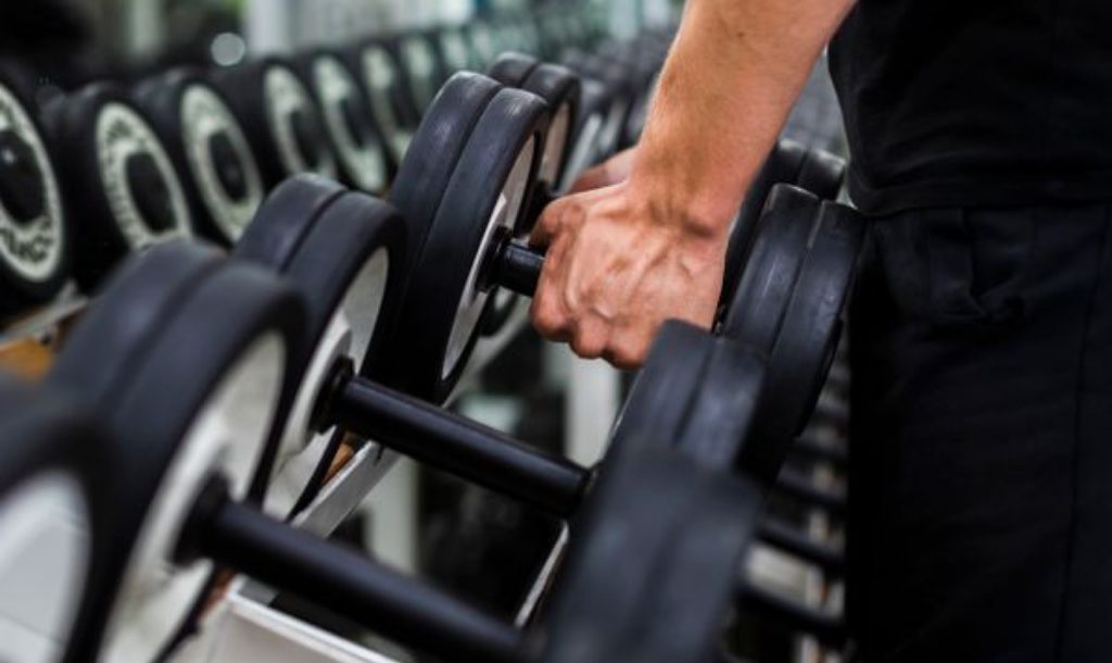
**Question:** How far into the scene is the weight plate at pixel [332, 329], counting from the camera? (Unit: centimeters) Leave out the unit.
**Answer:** 100.6

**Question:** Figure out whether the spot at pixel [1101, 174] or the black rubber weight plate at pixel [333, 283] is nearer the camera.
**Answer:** black rubber weight plate at pixel [333, 283]

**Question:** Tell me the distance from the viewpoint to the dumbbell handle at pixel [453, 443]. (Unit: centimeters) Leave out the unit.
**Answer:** 103.9

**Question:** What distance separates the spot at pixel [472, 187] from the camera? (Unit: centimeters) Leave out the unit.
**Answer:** 111.7

